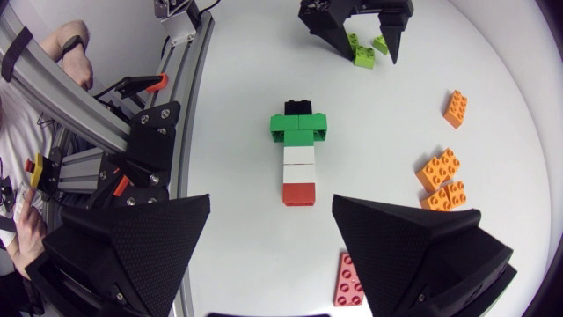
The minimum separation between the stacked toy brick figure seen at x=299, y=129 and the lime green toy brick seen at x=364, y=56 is 12.1 centimeters.
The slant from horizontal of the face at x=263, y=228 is 0°.
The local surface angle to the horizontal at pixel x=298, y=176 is 1°.
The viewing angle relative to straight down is 21°.
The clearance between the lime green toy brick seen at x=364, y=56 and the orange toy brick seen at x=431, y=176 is 16.5 centimeters.
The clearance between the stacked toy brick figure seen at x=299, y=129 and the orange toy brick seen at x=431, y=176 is 12.1 centimeters.
